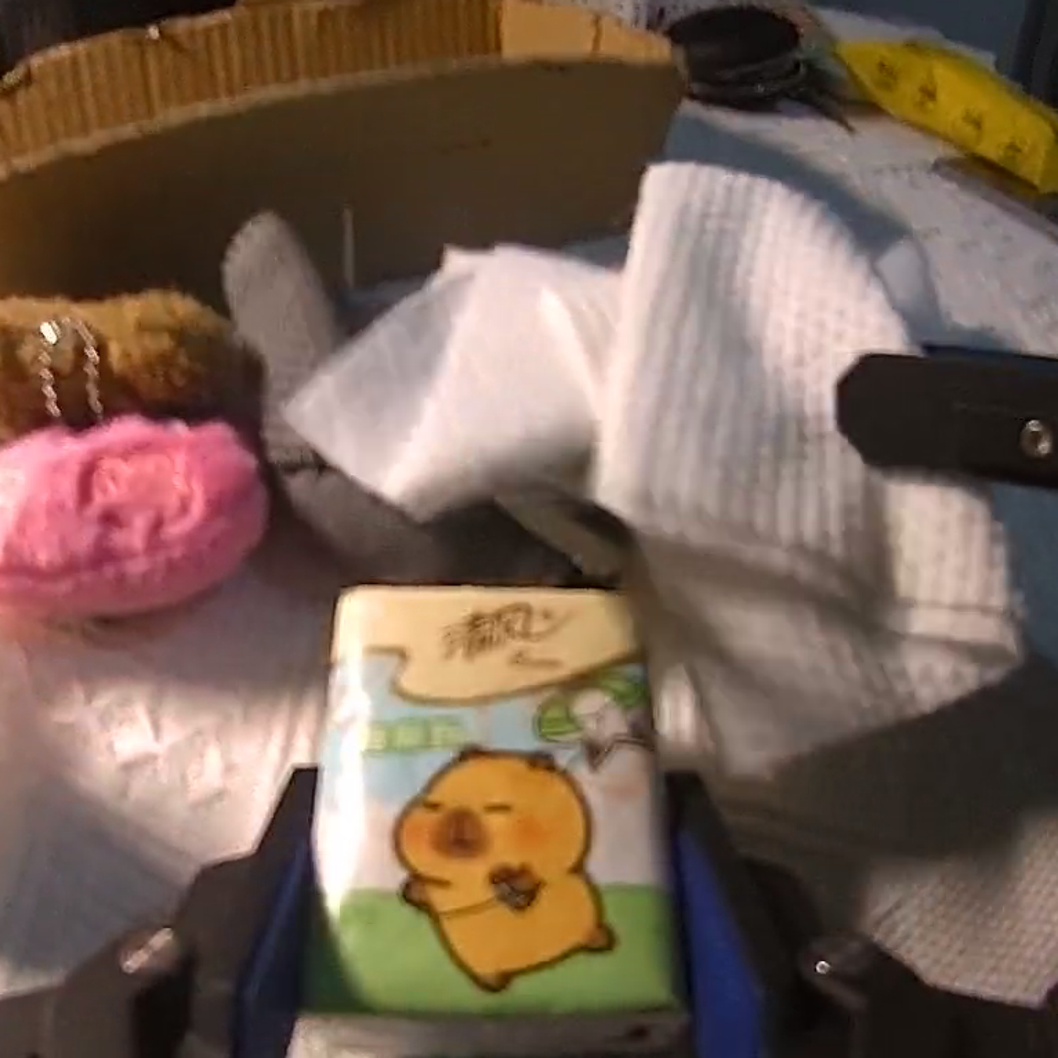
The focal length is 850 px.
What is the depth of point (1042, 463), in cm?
10.3
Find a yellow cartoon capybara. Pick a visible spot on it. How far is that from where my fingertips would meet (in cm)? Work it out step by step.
Where the fingertips would meet: at (485, 803), depth ≈ 13.1 cm
Yellow cartoon capybara: at (497, 834), depth ≈ 9.9 cm
Forward = object depth - fingertip depth = 9.9 - 13.1 = -3.2 cm
Right of the fingertips ≈ 0.2 cm
Down from the fingertips ≈ -0.5 cm
Distance = sqrt(forward^2 + right^2 + down^2) = sqrt((-3.2)^2 + 0.2^2 + (-0.5)^2) = 3.2 cm
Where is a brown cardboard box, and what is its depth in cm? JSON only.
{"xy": [398, 123], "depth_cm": 19.8}
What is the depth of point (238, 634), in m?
0.158
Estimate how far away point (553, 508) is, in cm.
14.7
